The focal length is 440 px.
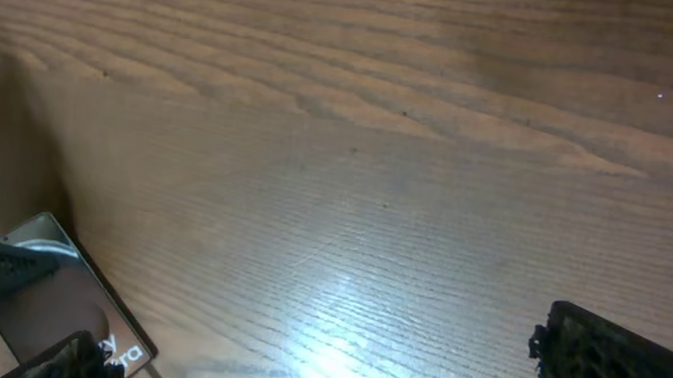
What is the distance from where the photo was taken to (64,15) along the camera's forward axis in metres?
0.355

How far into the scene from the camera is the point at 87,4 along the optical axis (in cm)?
34.7

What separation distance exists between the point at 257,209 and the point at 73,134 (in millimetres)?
183

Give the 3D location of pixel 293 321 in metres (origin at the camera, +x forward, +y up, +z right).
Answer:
(0.305, -0.093, -0.030)

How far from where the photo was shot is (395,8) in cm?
27.9

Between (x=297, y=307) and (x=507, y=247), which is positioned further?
(x=297, y=307)

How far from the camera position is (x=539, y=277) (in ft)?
0.855

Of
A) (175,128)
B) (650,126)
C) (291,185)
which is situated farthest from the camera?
(175,128)

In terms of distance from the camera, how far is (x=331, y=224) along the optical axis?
29.5 centimetres

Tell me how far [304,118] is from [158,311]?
0.192 metres

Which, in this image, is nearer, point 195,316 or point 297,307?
point 297,307

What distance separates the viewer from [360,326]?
0.955ft

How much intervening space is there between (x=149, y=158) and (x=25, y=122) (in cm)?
14.1

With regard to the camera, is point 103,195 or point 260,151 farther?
point 103,195

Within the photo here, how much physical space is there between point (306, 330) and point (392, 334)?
6.0 cm

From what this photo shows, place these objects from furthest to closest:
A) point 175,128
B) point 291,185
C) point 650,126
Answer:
point 175,128, point 291,185, point 650,126

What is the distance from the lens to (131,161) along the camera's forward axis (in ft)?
1.113

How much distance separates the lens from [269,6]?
303 millimetres

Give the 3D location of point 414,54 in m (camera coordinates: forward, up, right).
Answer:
(0.277, 0.084, 0.048)

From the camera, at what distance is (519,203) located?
26.2cm

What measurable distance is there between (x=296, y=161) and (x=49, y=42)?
252 millimetres

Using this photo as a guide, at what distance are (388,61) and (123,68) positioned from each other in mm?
211

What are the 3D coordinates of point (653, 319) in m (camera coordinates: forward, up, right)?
(0.246, -0.070, 0.170)
